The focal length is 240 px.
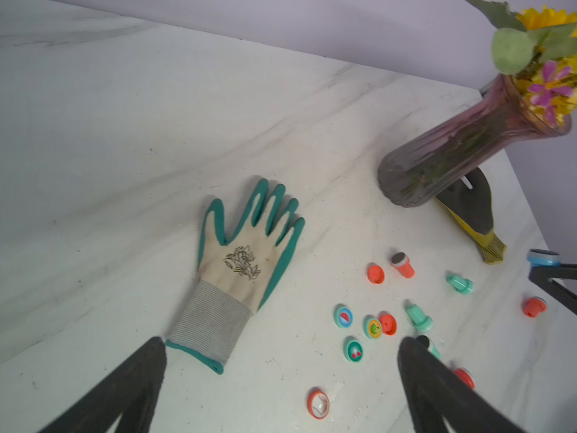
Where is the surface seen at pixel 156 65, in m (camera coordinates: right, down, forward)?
(-0.198, -0.212, 0.358)

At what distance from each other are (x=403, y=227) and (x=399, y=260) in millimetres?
74

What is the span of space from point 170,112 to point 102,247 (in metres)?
0.19

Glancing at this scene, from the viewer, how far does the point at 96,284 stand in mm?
256

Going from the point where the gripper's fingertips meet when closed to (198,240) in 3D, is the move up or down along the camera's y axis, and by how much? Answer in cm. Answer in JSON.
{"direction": "up", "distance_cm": 2.1}

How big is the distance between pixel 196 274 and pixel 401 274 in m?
0.31

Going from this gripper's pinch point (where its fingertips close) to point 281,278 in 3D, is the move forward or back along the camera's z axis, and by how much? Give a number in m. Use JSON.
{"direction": "forward", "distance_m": 0.232}

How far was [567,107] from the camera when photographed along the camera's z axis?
245 mm

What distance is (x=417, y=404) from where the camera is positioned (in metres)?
0.09

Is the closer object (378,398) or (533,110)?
(533,110)

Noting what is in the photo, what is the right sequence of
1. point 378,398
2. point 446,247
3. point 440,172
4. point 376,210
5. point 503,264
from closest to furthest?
point 378,398 → point 440,172 → point 376,210 → point 446,247 → point 503,264

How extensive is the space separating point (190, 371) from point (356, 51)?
60.6cm

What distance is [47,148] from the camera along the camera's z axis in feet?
0.91

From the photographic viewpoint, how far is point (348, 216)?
15.64 inches

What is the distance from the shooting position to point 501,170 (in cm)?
59.8

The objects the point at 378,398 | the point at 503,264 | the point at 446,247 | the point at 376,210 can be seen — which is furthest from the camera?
the point at 503,264

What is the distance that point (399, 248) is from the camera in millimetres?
414

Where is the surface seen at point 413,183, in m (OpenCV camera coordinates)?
(0.198, -0.050, 0.388)

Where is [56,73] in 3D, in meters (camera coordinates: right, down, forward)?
(-0.299, -0.173, 0.306)

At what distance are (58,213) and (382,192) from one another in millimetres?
458

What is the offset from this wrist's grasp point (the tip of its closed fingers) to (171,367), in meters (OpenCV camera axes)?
(-0.123, 0.100, 0.162)

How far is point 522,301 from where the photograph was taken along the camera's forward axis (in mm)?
482

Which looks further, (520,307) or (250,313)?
(520,307)

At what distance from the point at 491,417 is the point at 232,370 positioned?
26.9 centimetres

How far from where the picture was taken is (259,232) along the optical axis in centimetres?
31.7

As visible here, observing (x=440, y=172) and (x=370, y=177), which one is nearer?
(x=440, y=172)

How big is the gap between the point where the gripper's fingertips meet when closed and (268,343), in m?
0.23
